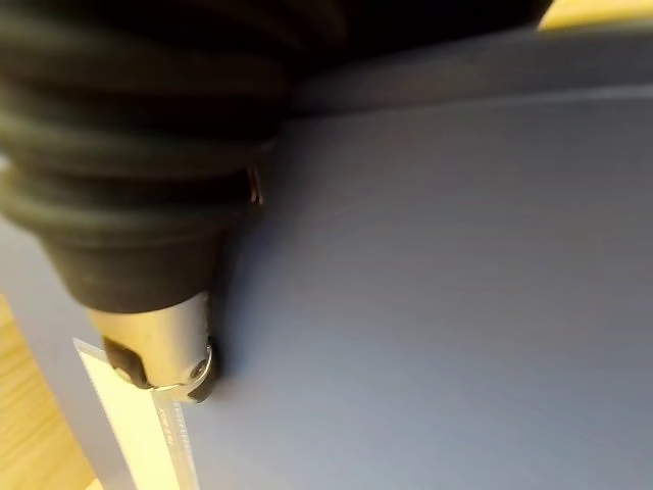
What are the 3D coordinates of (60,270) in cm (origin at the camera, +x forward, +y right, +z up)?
(9.3, -7.1, -0.3)

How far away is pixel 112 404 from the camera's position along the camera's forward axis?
0.170 metres

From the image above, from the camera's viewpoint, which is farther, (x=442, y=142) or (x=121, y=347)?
(x=121, y=347)

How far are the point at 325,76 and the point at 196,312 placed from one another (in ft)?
0.253

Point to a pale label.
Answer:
(143, 428)

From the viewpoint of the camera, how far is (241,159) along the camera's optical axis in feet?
0.233

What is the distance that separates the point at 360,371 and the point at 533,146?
0.068 metres

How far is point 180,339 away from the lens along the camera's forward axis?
0.104 meters

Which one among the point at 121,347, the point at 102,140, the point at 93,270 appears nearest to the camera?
the point at 102,140

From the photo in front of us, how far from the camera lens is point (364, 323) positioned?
88 mm

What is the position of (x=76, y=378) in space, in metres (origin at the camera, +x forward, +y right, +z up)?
(0.173, -0.124, -0.063)

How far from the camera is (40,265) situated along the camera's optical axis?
5.99 inches

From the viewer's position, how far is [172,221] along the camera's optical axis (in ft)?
0.235

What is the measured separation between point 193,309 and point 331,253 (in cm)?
4.9

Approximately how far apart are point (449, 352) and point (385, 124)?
0.191 feet

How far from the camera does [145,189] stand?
0.067 meters

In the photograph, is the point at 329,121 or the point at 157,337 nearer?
the point at 329,121

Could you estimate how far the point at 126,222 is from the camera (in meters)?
0.070
